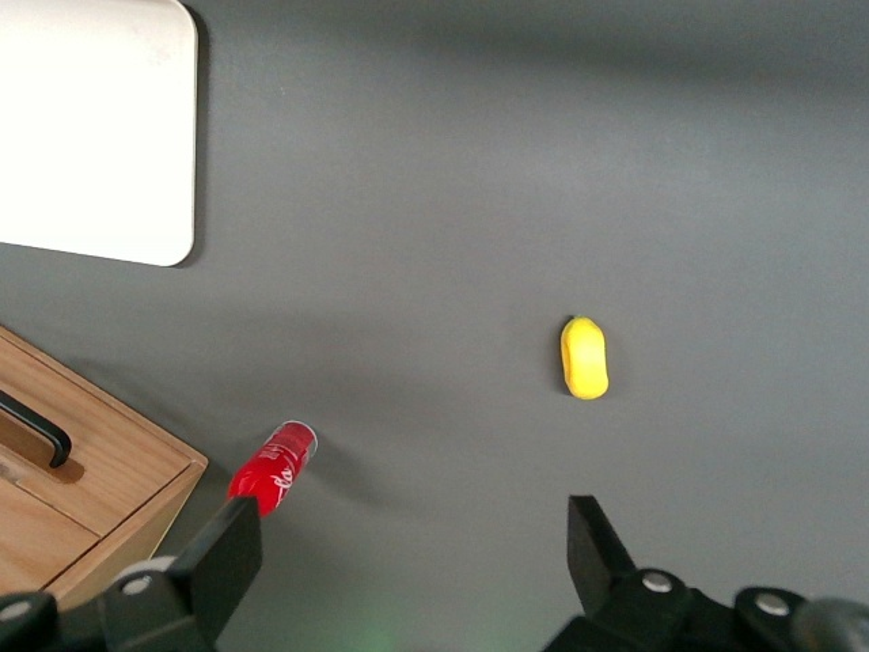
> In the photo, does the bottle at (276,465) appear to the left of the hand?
Yes.
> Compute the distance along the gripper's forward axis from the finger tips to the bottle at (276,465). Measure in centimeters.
34.8 cm.
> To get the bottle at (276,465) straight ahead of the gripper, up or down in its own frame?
Down.
